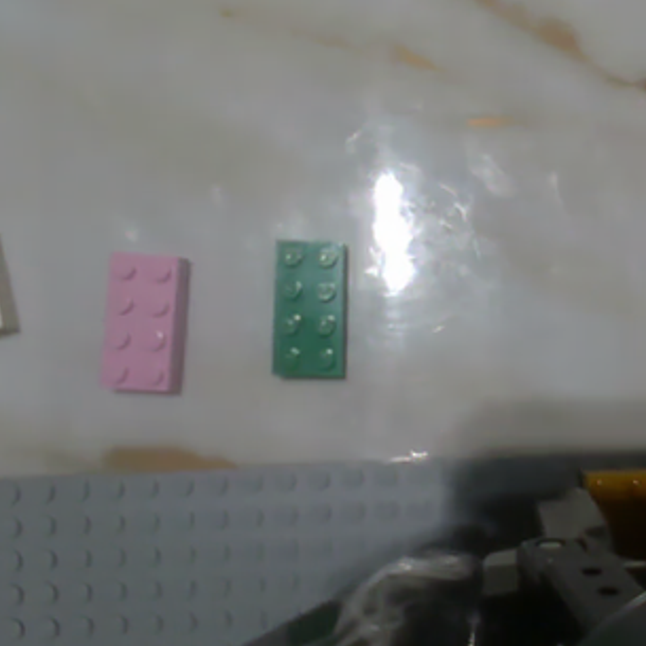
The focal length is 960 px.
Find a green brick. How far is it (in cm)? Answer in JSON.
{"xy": [308, 310], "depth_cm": 22.5}
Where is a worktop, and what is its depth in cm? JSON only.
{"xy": [619, 132], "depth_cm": 23.7}
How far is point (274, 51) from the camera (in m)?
0.236
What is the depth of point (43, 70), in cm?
23.4
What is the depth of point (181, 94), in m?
0.235
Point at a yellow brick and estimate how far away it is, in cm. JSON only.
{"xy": [621, 486], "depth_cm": 20.0}
